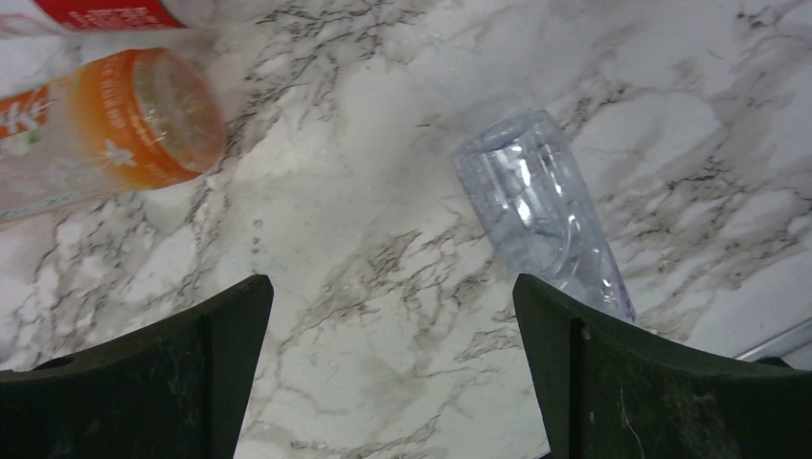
Give me the side offset to the orange bottle seen at column 114, row 131, measured from the fingertips. Report lengths in millimetres. No need to be exact.
Answer: I'd say 121 millimeters to the left.
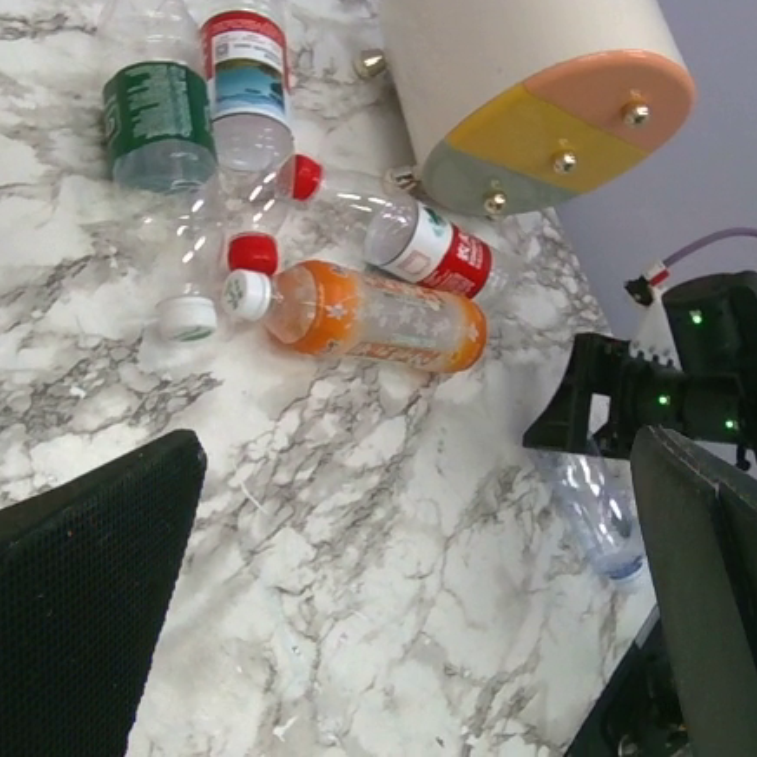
Give me the side offset to the orange bottle seen at column 339, row 313, measured from the fingertips. Report lengths in millimetres. No need to be exact.
Answer: I'd say 64 millimeters to the left.
